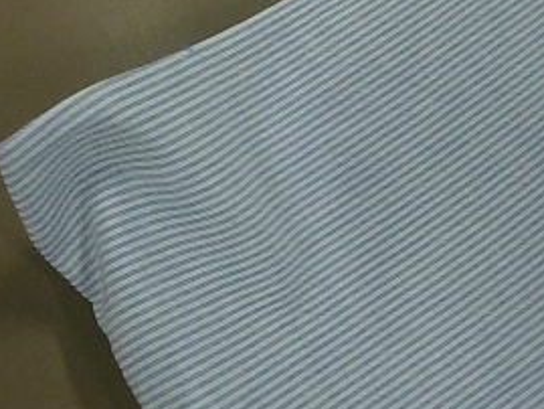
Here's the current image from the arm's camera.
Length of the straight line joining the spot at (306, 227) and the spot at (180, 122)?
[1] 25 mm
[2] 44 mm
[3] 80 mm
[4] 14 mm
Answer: 2
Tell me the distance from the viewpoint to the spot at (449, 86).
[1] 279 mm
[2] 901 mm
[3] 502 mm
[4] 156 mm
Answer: 1
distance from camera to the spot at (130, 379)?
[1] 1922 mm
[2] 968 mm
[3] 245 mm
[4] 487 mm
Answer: 3
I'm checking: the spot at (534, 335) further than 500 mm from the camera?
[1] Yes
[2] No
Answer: 2
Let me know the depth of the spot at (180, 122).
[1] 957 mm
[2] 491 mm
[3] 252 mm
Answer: 3
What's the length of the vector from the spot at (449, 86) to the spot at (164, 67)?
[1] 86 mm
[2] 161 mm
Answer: 1
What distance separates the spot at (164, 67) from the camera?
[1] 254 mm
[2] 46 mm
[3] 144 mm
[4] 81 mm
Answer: 1
